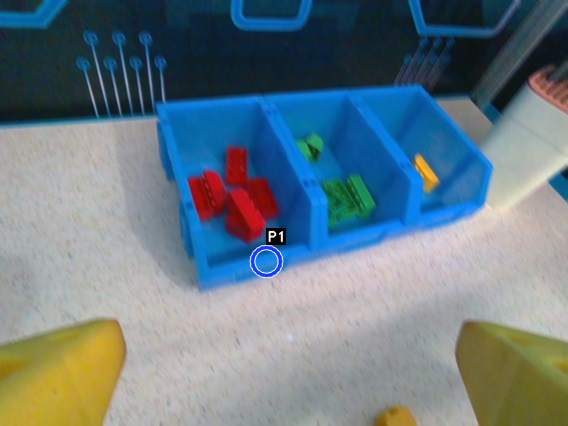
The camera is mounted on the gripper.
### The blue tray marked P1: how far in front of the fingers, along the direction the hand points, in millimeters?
274mm in the pointing direction.

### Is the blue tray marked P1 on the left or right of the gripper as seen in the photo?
Going by the photo, left.

